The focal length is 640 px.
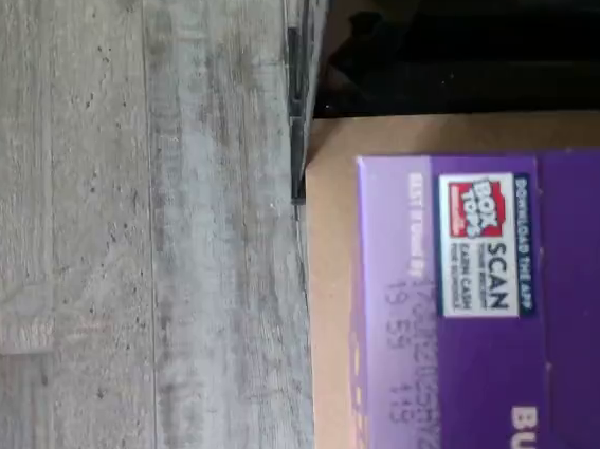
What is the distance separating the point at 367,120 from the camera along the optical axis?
320 millimetres

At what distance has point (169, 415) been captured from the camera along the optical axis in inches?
14.56

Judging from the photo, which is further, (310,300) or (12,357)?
(12,357)

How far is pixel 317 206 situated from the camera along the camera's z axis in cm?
31.5

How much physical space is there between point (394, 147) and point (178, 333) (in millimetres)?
167

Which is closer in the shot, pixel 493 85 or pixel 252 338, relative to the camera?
pixel 493 85

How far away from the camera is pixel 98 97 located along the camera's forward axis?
0.391 metres

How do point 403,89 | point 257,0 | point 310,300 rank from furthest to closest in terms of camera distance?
point 257,0 → point 310,300 → point 403,89

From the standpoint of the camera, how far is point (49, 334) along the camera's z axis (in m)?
0.373

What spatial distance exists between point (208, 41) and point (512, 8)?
200 millimetres

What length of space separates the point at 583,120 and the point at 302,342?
0.641 feet

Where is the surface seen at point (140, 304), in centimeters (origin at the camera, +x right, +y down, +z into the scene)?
(-9.4, 4.7, 37.7)

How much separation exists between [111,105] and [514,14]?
239 millimetres

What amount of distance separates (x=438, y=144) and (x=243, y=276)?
0.140 metres

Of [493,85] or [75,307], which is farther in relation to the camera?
[75,307]

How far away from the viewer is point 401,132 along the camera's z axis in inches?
12.60

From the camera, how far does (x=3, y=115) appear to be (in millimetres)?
387

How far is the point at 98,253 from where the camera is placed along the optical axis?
14.94 inches

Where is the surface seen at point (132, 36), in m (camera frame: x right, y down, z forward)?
(-0.102, -0.115, 0.396)

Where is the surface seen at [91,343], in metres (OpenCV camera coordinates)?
(-0.121, 0.069, 0.373)

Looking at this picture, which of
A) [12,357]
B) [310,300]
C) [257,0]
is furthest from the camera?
[257,0]

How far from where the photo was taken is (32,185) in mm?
383

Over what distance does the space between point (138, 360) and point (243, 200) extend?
0.113 meters
